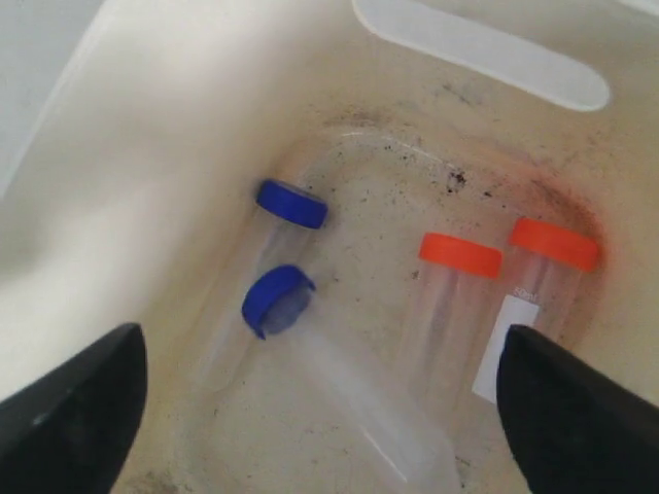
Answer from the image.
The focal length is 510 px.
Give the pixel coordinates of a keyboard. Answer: There isn't a keyboard in this view.
